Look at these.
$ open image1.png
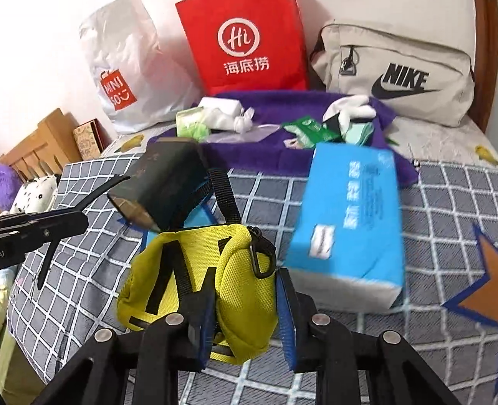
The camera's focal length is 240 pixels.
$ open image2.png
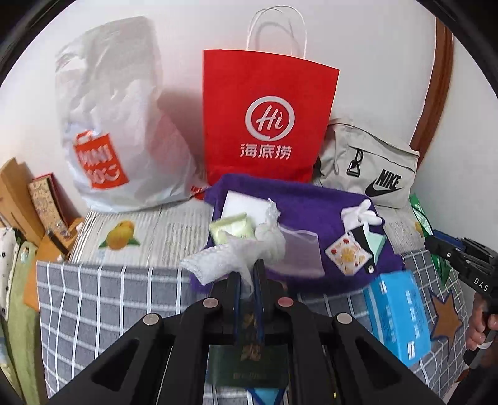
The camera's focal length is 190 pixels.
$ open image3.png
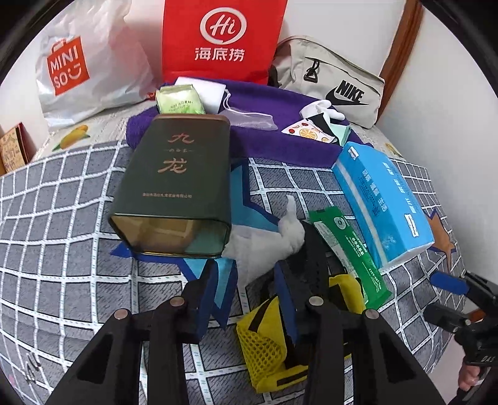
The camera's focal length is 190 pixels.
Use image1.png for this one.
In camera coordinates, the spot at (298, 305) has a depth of 0.086 m.
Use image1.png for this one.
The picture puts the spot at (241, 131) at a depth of 0.375 m.
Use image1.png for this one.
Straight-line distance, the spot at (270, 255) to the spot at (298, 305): 0.038 m.
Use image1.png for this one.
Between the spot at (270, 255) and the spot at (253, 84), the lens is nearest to the spot at (270, 255).
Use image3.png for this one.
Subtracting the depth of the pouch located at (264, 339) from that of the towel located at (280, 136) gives 0.107 m.
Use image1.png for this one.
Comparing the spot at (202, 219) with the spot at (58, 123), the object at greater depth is the spot at (58, 123).
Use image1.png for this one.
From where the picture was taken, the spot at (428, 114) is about 0.329 m away.
